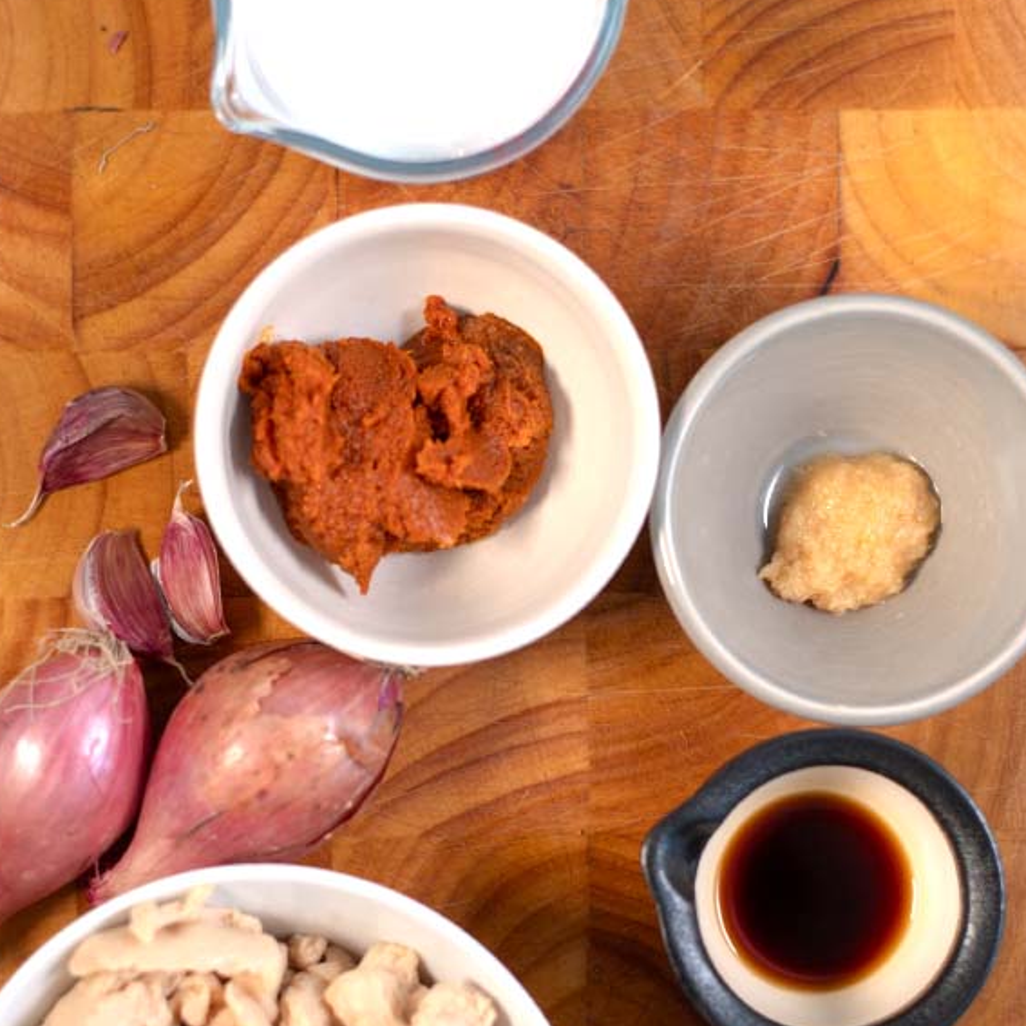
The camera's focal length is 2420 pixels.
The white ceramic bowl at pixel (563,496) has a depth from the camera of 20.3 in.
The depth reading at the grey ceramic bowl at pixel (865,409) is 20.9 in.
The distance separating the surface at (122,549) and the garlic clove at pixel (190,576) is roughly 0.7 in.
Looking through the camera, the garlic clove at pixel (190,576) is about 20.6 in away.
